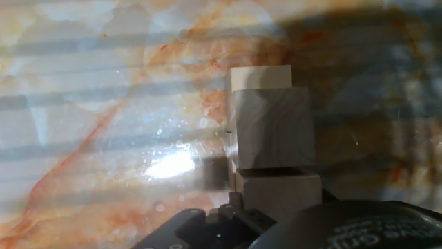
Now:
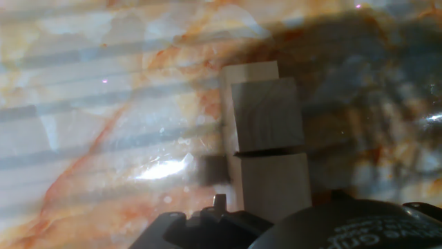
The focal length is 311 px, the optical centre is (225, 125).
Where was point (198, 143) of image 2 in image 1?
[198, 148]
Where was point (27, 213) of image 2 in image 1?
[11, 210]
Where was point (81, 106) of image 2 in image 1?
[74, 100]
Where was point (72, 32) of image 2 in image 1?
[69, 19]
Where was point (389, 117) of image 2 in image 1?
[411, 134]
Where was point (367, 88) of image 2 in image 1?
[390, 101]
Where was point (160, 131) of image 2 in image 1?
[158, 133]
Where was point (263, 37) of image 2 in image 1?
[278, 36]
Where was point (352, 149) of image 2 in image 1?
[368, 167]
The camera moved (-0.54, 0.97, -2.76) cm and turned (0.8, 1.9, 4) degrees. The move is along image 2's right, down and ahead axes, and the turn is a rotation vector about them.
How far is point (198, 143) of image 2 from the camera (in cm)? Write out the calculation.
Match in image 1: (198, 148)
Lens distortion: small
Corrected for the turn = (198, 148) rotated by (-0.8, -1.9, -4) degrees = (189, 155)
Parallax in y = 155 - 143 = 12 px
Pixels from centre = 155 - 125 = 30 px
Depth = (focal length * move down - pixels from centre * move ahead) / parallax = (311 * 0.97 - 30 * (-2.76)) / 12 = (301.67 - (-82.8)) / 12 = 384.47 / 12 = 32.0 cm
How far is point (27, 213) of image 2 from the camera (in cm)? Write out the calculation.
Match in image 1: (11, 210)
Lens distortion: small
Corrected for the turn = (11, 210) rotated by (-0.8, -1.9, -4) degrees = (1, 232)
Parallax in x = 1 - 27 = -26 px
Pixels from centre = 1 - 225 = -224 px
Depth = (focal length * move right - pixels from centre * move ahead) / parallax = (311 * (-0.54) - (-224) * (-2.76)) / (-26) = (-167.94 - 618.24) / (-26) = -786.18 / (-26) = 30.2 cm
